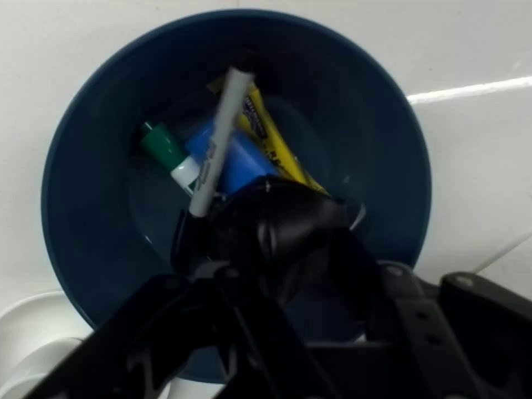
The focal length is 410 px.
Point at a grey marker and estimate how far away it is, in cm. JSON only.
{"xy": [219, 144], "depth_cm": 20.1}
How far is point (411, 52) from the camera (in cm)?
23.1
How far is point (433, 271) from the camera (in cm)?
27.2
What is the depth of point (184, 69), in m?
0.19
